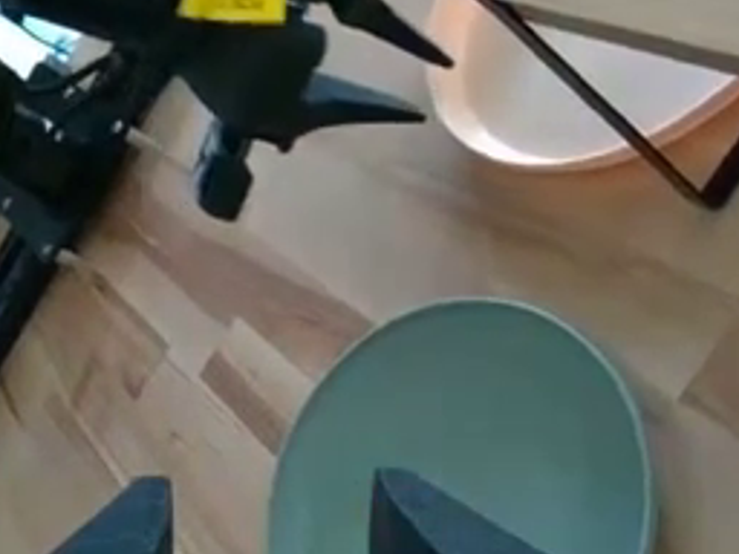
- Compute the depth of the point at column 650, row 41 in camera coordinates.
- approx. 0.271 m
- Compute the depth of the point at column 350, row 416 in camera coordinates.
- approx. 0.463 m
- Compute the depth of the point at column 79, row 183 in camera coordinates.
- approx. 0.702 m
